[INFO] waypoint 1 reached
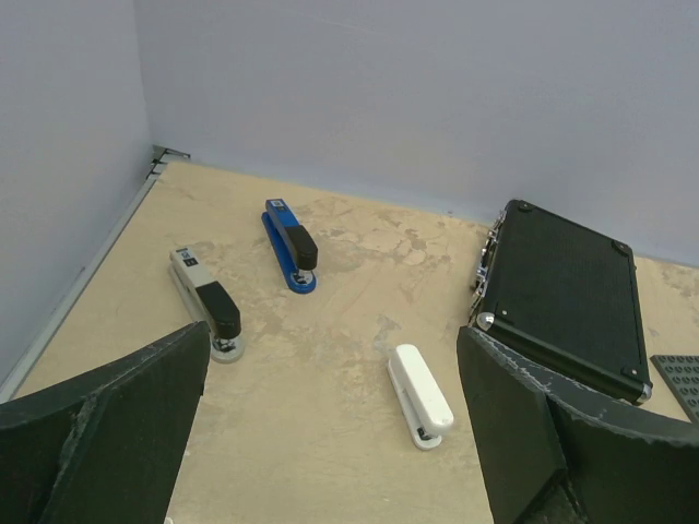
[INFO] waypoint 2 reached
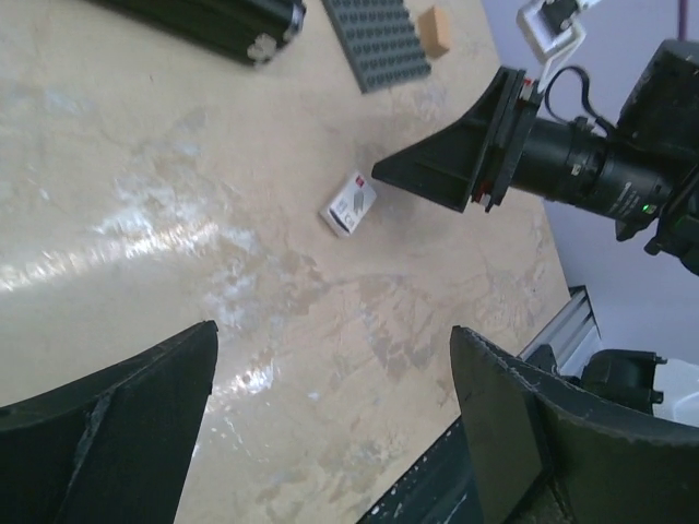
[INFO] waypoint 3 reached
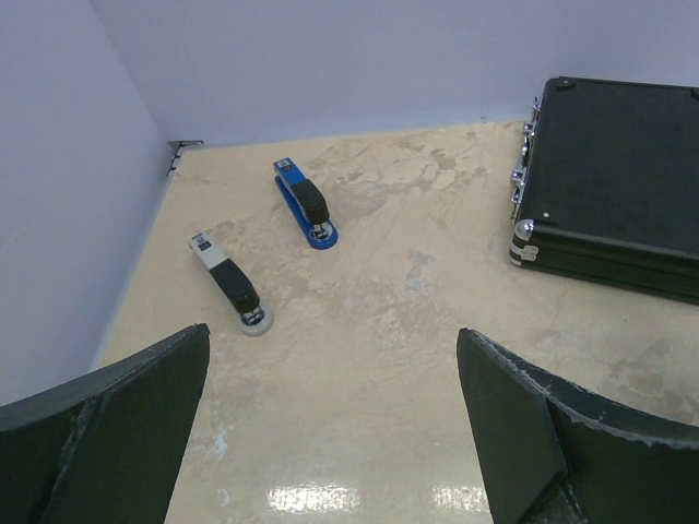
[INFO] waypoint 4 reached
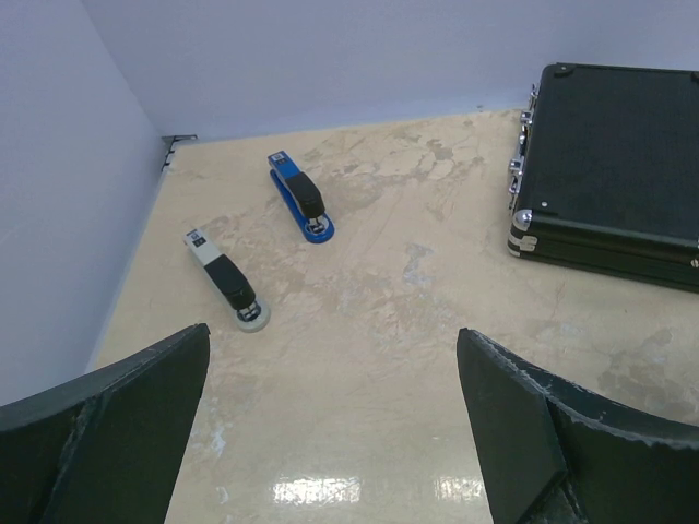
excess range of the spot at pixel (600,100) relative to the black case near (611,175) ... 7.2cm.
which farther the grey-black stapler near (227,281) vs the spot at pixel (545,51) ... The spot at pixel (545,51).
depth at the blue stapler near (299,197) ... 47.5cm.
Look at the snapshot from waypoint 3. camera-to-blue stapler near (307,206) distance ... 47.8cm.
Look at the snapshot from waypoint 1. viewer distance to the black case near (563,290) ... 55.5cm.
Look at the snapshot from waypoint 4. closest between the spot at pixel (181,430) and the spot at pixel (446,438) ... The spot at pixel (181,430).
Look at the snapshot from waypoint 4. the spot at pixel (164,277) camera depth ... 50.5cm.
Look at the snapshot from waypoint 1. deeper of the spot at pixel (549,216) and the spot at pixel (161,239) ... The spot at pixel (549,216).
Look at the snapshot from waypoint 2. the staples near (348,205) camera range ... 36.4cm.
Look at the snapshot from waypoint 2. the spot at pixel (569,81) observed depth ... 63.5cm.
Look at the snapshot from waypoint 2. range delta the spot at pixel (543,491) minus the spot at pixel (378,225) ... -33.0cm.
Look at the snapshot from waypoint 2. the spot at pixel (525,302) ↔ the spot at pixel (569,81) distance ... 34.4cm.
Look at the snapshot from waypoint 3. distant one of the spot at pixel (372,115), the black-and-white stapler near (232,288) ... The spot at pixel (372,115).
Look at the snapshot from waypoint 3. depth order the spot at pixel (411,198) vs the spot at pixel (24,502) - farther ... The spot at pixel (411,198).
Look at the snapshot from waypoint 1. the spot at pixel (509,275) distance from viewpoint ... 55.3cm.
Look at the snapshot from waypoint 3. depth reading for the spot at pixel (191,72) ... 60.9cm.
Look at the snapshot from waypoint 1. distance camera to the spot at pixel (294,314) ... 51.0cm.
